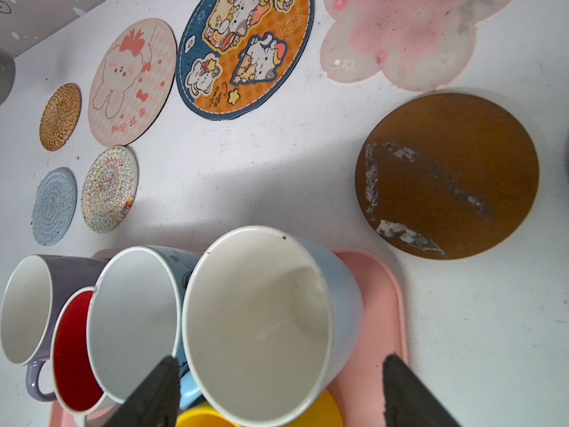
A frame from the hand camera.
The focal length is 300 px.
- Should a planner that only sees the right half of the picture be able to grasp the worn brown wooden disc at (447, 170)?
- yes
- Laying a cloth over one half of the frame, left or right, which half leaves the worn brown wooden disc covered?
- right
